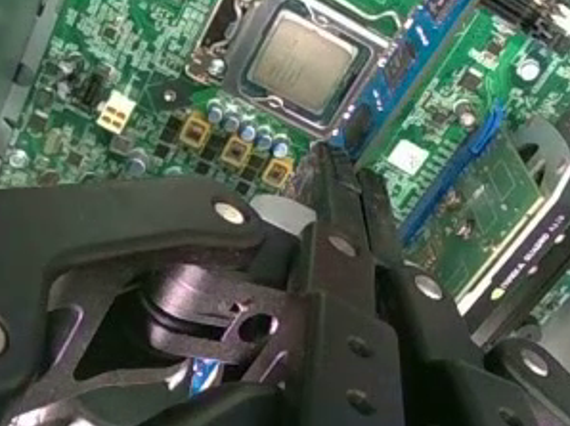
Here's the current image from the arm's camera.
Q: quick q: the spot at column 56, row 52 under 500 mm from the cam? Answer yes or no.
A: yes
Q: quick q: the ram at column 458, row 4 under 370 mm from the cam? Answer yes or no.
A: yes
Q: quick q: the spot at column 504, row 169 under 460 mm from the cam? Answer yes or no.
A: yes
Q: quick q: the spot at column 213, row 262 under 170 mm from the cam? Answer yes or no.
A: yes
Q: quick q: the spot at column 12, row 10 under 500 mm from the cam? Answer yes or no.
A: yes
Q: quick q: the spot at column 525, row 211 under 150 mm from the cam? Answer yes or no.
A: no
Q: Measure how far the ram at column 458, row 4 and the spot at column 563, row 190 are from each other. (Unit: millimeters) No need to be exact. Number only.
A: 85
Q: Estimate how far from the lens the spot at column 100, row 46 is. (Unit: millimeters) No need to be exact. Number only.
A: 291
